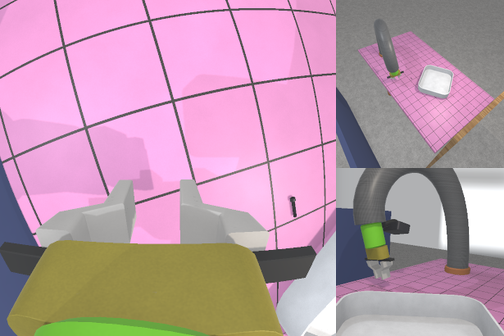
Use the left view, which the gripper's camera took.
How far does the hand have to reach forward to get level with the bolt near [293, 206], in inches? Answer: 1.4
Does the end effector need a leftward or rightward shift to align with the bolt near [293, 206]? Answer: right
